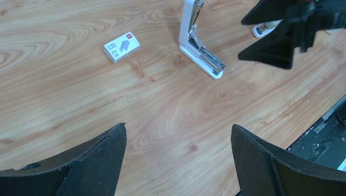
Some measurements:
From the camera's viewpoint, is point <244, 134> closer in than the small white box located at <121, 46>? Yes
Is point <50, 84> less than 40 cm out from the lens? Yes
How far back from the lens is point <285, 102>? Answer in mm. I'd estimate 476 mm.
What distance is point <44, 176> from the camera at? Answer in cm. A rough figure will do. It's roughly 6 cm from the lens.
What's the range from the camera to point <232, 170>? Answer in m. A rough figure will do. That's 0.38 m.
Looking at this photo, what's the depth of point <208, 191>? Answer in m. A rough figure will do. I'd say 0.35 m.
